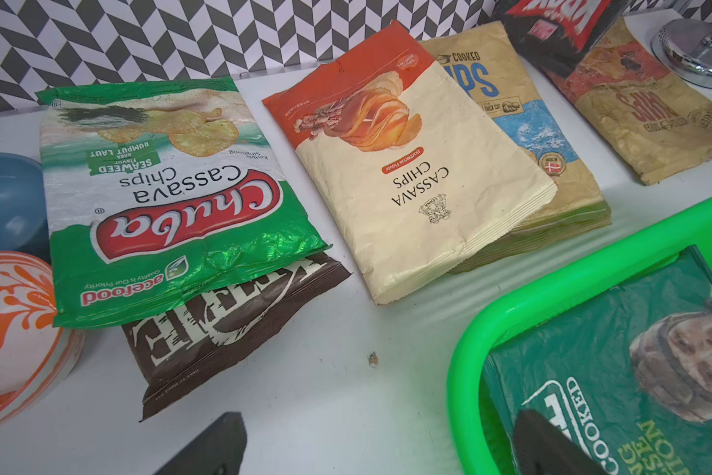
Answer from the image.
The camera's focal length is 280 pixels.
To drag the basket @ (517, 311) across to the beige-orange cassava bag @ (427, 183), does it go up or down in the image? up
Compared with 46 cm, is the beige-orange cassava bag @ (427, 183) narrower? yes
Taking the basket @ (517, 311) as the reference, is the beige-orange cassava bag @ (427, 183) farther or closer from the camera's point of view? farther
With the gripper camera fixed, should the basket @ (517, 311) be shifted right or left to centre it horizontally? left
